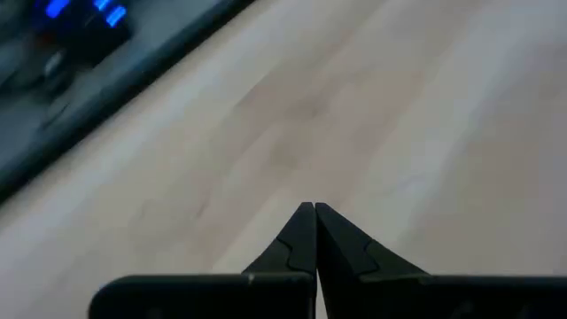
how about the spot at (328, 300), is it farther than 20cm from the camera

no

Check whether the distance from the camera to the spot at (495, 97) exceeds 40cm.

no

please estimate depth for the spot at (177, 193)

The camera is 22.9cm from the spot at (177, 193).

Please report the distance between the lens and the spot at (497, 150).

Close to 19.9cm.

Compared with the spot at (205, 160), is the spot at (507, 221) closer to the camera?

yes

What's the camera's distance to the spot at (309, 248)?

7.0cm from the camera.

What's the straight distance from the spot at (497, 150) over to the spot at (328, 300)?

My estimate is 18.4cm.

